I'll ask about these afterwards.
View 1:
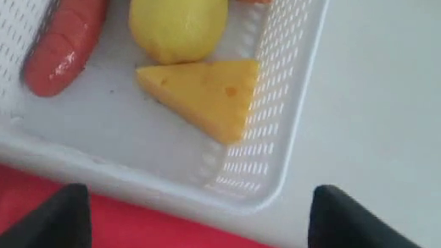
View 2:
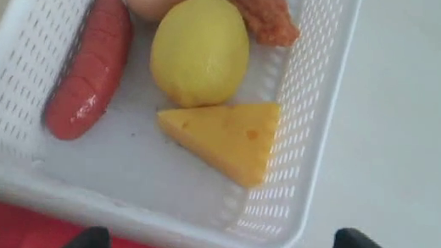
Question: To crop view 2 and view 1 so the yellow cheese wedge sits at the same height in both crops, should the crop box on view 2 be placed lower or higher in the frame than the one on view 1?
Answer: lower

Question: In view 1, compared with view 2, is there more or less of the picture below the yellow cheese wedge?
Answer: more

